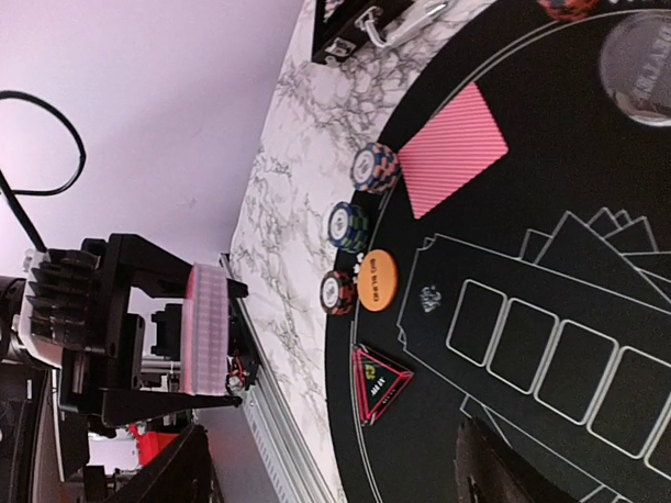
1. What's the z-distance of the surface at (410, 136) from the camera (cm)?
28.7 cm
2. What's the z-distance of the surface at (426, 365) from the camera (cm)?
24.6 cm
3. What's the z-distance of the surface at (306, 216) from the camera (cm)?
43.4 cm
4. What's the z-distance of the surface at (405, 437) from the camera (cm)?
25.1 cm
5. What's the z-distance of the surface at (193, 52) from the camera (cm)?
55.4 cm
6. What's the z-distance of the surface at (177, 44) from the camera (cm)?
53.7 cm
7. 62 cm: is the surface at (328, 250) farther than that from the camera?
no
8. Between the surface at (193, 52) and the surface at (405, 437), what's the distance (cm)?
63.4 cm
